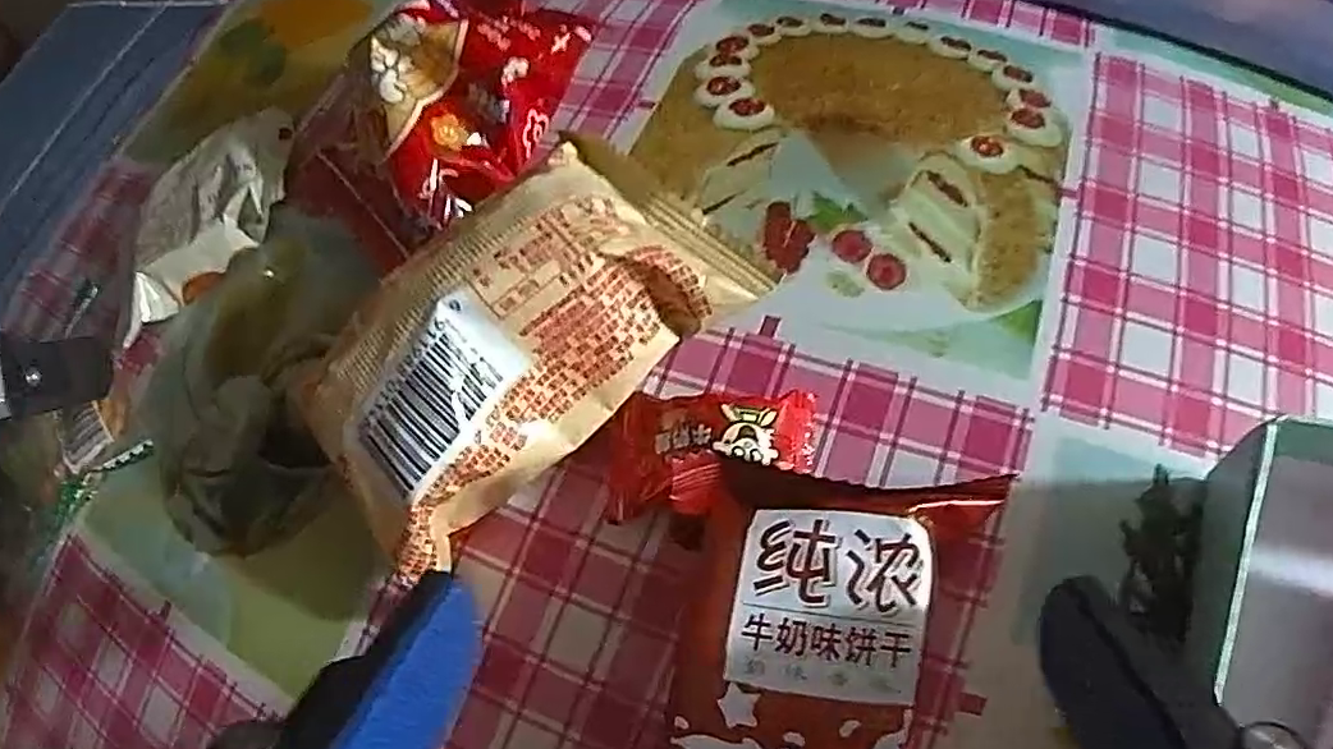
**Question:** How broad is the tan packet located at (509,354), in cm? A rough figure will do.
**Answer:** 5cm

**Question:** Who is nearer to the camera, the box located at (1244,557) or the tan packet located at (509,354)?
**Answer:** the box

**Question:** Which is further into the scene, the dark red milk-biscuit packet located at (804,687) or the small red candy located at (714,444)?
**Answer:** the small red candy

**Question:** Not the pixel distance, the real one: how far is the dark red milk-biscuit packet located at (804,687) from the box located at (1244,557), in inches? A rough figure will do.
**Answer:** 3in

